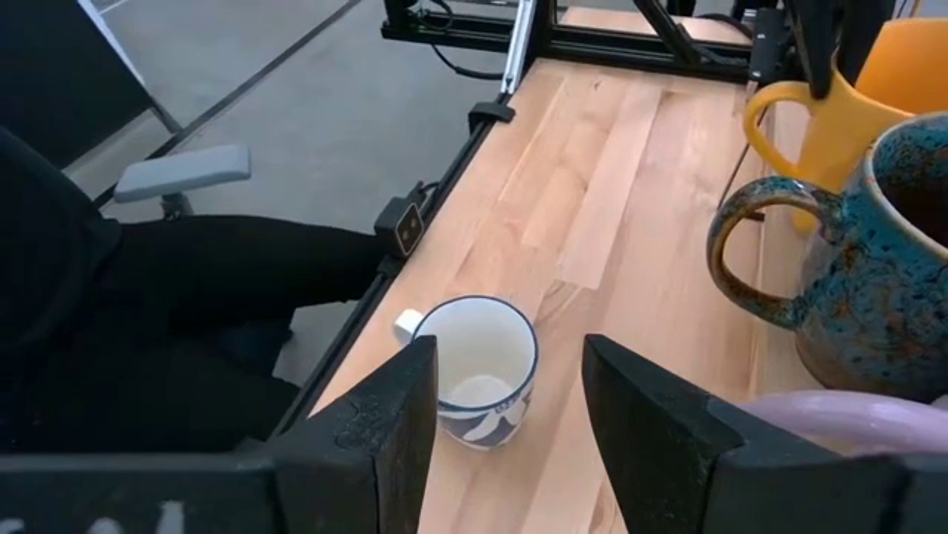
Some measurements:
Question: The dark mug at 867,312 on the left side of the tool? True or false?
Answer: false

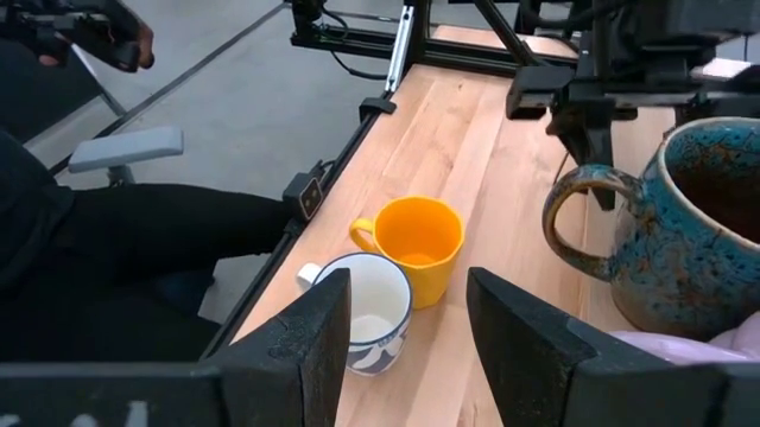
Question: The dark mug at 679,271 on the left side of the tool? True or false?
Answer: false

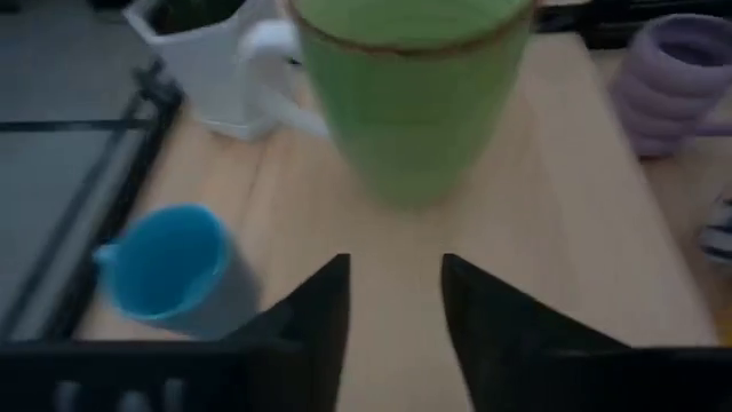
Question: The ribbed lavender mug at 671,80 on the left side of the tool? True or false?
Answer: false

